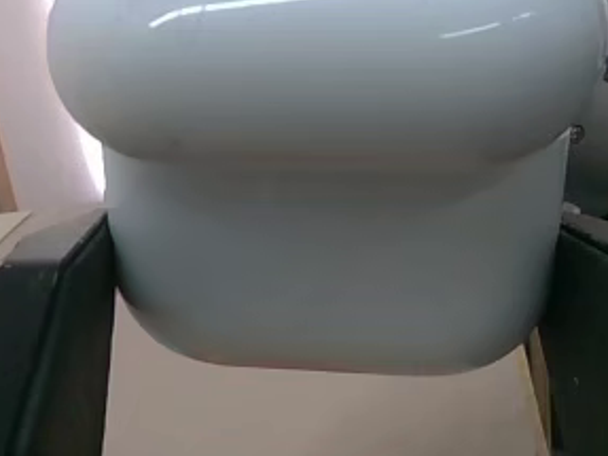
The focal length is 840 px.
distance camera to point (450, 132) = 7.5 cm.
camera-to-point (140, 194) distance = 8.9 cm.
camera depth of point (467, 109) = 7.3 cm.
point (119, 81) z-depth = 7.5 cm.
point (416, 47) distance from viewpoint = 7.2 cm.
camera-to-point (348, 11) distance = 7.3 cm.
